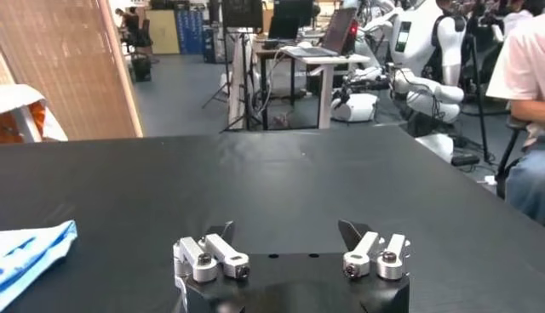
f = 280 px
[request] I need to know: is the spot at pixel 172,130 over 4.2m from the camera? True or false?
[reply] False.
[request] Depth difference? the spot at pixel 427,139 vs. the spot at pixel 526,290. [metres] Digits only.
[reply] 1.5
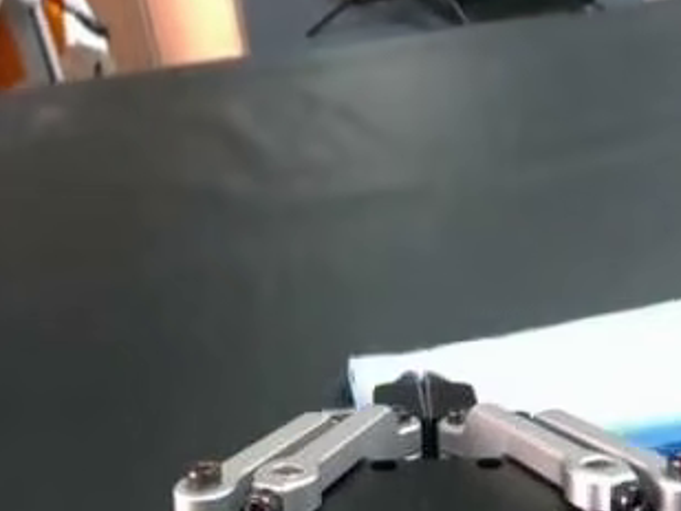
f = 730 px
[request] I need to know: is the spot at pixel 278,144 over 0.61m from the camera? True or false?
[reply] False.
